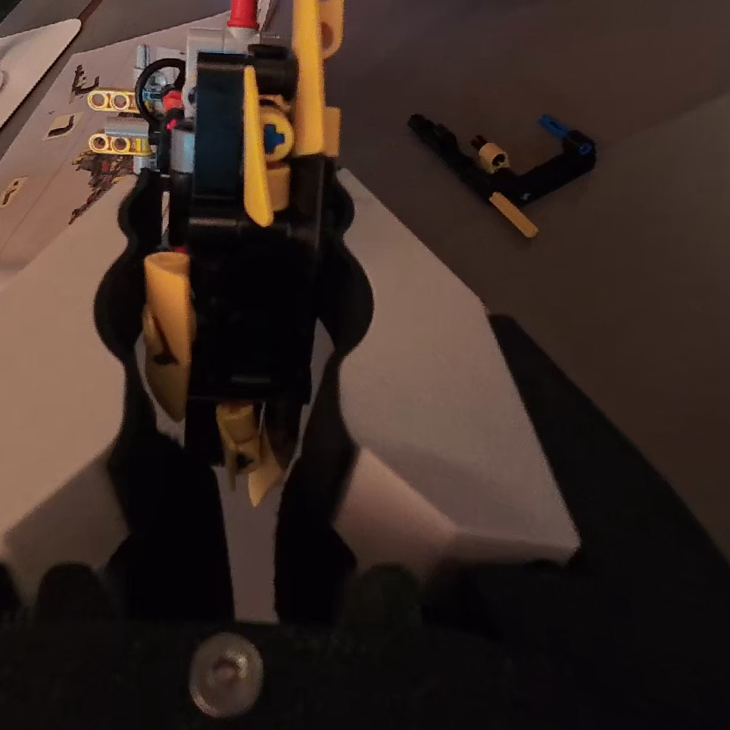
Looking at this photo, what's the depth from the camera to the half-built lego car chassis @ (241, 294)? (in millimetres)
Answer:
99 millimetres
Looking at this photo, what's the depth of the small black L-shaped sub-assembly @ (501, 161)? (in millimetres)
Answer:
240 millimetres
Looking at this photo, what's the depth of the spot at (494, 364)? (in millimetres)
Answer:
93 millimetres
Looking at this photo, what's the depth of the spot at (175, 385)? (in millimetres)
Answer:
103 millimetres
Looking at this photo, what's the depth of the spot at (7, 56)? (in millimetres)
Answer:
485 millimetres
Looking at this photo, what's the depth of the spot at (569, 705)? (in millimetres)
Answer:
58 millimetres
